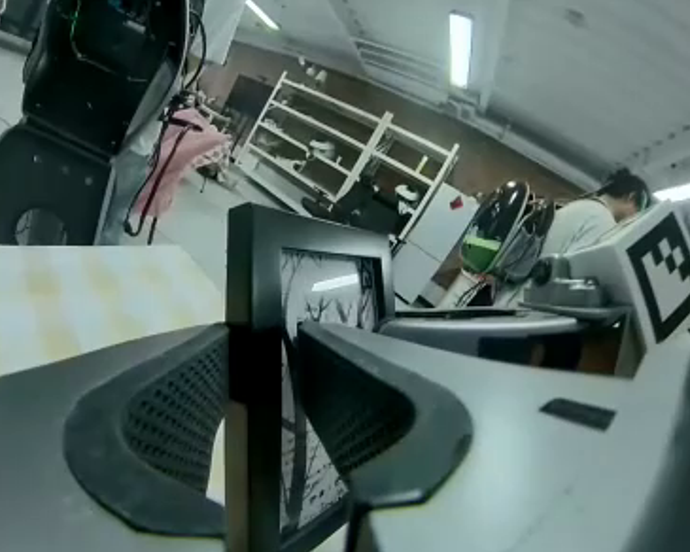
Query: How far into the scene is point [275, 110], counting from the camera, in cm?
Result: around 422.4 centimeters
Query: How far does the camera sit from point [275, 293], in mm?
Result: around 105 millimeters
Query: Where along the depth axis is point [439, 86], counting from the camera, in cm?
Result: around 341.3 centimeters
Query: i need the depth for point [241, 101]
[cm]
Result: around 420.0 centimeters
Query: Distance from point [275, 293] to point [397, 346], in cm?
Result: around 4.5 centimeters
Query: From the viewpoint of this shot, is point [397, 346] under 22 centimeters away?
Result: yes
